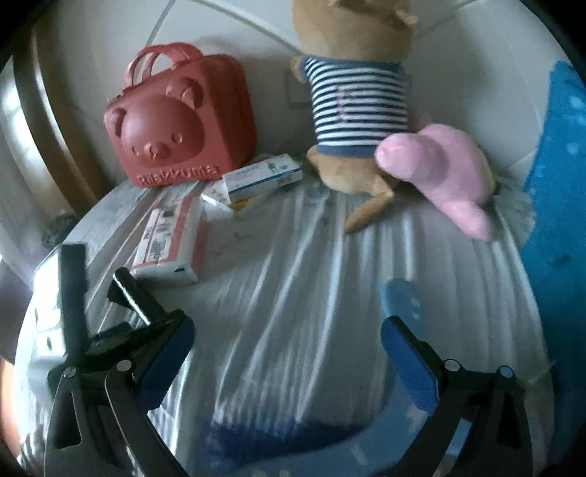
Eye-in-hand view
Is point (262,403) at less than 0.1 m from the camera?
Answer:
no
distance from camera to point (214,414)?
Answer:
around 0.164 m
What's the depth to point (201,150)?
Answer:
around 0.332 m
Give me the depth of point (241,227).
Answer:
around 0.313 m
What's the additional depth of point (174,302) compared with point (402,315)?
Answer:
around 0.057 m
